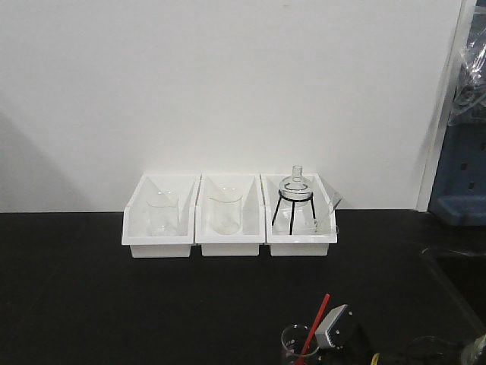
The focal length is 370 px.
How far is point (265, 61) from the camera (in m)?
0.887
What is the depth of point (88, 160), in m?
0.989
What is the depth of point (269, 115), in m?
0.941
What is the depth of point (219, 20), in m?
0.853
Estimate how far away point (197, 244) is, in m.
0.823
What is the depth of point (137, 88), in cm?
91.0
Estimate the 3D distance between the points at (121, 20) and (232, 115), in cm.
33.2
